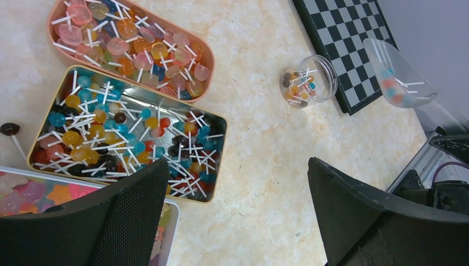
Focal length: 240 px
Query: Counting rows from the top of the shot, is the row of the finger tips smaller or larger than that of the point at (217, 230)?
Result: smaller
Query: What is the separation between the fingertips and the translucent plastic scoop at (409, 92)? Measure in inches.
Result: 11.3 inches
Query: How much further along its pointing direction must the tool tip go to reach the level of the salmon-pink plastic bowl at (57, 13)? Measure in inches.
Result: 7.2 inches
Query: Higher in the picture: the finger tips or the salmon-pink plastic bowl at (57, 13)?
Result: the salmon-pink plastic bowl at (57, 13)
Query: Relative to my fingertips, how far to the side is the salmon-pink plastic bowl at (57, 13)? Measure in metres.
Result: left by 0.197 metres
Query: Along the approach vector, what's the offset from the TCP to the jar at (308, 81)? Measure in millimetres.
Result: 286 millimetres
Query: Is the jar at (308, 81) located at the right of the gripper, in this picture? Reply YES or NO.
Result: YES
